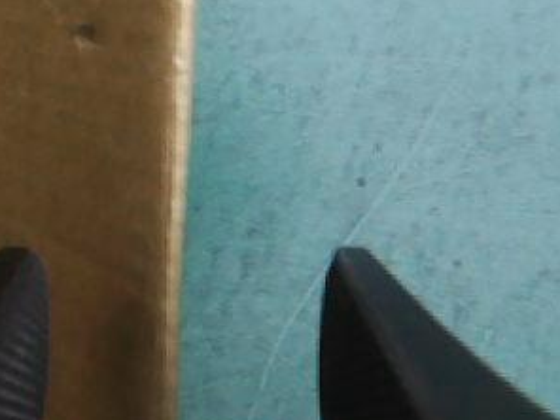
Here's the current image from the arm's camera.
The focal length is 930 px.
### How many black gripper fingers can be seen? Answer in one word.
two

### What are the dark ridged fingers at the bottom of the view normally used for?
gripping objects

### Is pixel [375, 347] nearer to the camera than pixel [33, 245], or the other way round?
pixel [375, 347]

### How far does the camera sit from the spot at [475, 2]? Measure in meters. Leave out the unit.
0.233

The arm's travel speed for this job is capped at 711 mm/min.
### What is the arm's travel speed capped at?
711 mm/min

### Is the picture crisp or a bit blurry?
a bit blurry

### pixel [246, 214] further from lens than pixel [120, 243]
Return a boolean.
true

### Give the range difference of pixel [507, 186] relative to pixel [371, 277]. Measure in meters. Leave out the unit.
0.128

